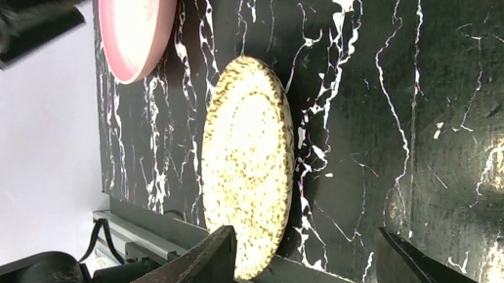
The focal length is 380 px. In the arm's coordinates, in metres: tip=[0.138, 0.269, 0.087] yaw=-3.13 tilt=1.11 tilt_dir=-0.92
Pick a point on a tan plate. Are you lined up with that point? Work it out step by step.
Tan plate: at (248, 154)
Spot straight below the gripper: (416, 217)
Gap right in the picture ≈ -0.143 m
Gap up in the picture ≈ 0.035 m
Picture right, in the arm's axes = (cos(yaw), sin(yaw)) = (cos(-3.13), sin(-3.13)) = (-1.000, -0.012)
Picture up, in the arm's axes = (-sin(yaw), cos(yaw)) = (0.012, -1.000)
Move = gap right * picture right + gap up * picture up = -0.143 * (-1.000, -0.012) + 0.035 * (0.012, -1.000) = (0.143, -0.033) m
New position = tip + move = (0.138, 0.269) + (0.143, -0.033) = (0.281, 0.236) m
Distance to move = sqrt(0.143^2 + (-0.033)^2) = 0.147 m
Lined up (within 0.02 m)? 0.147 >= 0.02, so no
